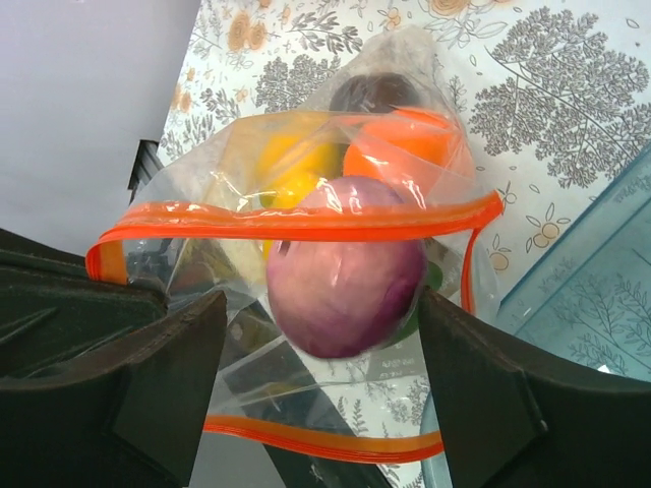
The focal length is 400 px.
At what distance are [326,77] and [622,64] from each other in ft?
0.757

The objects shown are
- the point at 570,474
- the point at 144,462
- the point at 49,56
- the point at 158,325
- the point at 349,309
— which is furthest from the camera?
the point at 49,56

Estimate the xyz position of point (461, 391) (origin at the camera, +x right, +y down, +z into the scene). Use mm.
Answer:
(36, 38, 105)

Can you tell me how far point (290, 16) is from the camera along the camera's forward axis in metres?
0.406

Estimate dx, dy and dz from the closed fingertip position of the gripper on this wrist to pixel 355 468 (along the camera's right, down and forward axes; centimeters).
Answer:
(2.7, 17.2, 19.6)

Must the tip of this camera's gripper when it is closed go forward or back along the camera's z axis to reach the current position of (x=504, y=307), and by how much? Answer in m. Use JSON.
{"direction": "forward", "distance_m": 0.108}

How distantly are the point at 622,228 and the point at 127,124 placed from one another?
0.651m

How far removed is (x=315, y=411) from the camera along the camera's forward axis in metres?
0.378

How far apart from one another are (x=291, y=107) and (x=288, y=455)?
35.7cm

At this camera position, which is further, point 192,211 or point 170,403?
point 192,211

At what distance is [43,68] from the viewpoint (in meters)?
0.515

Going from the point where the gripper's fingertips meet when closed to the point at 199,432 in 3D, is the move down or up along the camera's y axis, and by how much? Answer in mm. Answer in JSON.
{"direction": "down", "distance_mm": 37}

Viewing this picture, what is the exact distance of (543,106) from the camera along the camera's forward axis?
0.793 feet

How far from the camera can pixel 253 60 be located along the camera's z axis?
450 mm

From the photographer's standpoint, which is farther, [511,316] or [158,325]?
[511,316]

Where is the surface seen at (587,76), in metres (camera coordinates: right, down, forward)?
(0.150, -0.098, 0.226)

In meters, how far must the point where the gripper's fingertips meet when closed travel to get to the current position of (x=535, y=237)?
0.164

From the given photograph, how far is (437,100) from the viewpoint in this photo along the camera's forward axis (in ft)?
0.917

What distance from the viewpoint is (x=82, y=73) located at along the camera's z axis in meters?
0.543

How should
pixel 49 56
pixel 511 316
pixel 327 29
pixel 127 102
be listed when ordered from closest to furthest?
pixel 511 316 → pixel 327 29 → pixel 49 56 → pixel 127 102

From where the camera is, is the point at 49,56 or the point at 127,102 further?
the point at 127,102

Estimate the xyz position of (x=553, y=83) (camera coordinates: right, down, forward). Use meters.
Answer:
(0.137, -0.099, 0.238)

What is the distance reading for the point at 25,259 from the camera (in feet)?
0.456

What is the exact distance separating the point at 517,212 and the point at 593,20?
11.4 cm

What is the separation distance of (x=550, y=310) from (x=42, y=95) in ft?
2.109

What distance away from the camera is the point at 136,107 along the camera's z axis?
2.008 feet
